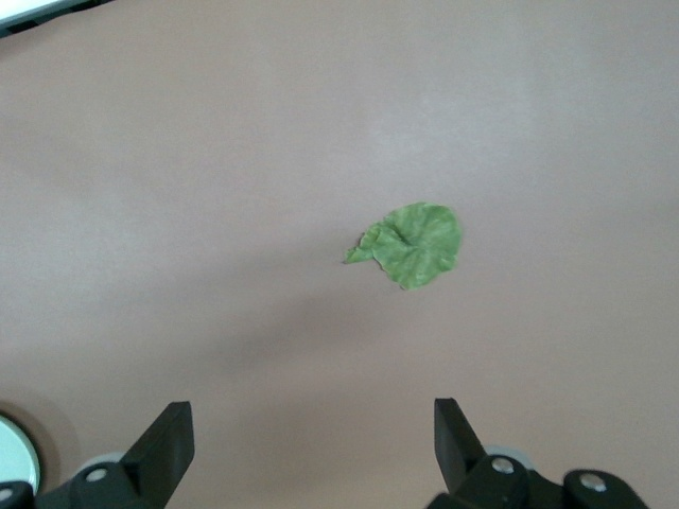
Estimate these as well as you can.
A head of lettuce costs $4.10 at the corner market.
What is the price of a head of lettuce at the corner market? $4.10
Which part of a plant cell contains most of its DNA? The nucleus
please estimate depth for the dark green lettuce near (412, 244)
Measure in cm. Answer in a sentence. That's 51.7 centimetres.
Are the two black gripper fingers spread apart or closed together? The gripper fingers are spread apart.
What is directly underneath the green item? A plain beige surface
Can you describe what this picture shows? A single green leaf with a crinkled look lies on a plain beige surface, with black gripper fingers at the bottom edge and pale objects partly visible at the left corners.
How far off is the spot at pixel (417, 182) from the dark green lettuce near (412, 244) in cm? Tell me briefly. Around 7.7 centimetres, point to point.
